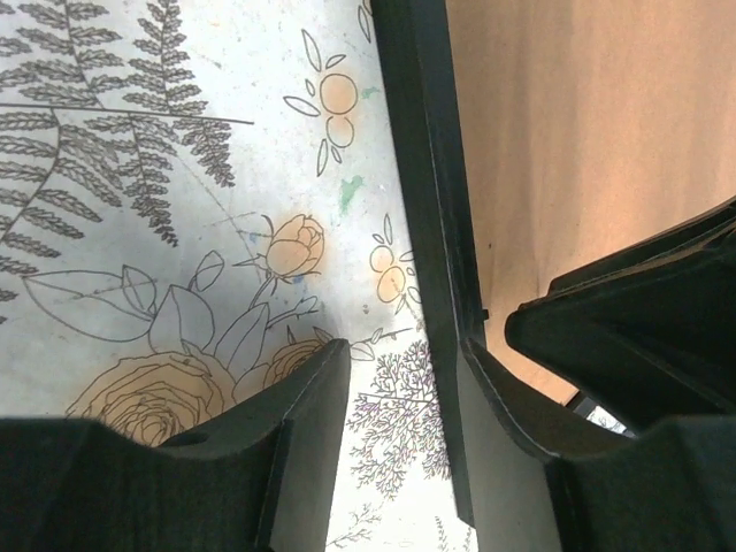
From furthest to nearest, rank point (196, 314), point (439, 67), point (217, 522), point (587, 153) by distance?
point (587, 153)
point (439, 67)
point (196, 314)
point (217, 522)

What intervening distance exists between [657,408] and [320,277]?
0.350 feet

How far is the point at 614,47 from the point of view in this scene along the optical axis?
0.736 feet

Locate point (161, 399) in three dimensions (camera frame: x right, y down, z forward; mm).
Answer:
(-48, 29, 120)

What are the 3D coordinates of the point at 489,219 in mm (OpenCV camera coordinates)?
(44, -21, 177)

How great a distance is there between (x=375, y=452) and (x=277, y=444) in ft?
0.346

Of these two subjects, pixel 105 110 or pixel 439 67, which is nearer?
pixel 105 110

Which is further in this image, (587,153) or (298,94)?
(587,153)

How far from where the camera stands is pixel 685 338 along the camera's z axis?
0.420 ft

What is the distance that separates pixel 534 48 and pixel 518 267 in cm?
8.3

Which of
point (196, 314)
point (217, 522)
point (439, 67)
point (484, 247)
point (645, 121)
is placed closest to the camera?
point (217, 522)

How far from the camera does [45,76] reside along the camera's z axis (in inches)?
3.79

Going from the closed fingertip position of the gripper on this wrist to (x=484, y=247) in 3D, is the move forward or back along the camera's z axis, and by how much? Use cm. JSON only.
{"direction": "forward", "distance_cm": 2.9}

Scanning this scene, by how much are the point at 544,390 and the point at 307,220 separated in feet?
0.505

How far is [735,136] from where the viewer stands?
1.323 feet

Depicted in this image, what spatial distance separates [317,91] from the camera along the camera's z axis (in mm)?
134

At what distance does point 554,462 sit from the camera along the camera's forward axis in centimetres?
4.8

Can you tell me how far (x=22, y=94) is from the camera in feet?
0.311

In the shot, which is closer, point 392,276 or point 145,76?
point 145,76

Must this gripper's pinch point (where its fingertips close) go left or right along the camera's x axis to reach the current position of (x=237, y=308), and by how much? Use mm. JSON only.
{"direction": "left", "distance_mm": 43}

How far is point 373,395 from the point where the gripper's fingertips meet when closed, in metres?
0.028

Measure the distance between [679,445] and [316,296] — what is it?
0.118 metres

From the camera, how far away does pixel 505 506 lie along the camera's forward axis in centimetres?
7.2

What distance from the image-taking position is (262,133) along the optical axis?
0.412 feet

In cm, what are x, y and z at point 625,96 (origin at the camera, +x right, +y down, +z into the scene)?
(12.9, -9.1, 23.8)

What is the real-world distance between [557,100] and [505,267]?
0.072m

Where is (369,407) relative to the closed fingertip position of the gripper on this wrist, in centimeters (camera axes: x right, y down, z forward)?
(-1.0, 2.4, 1.8)
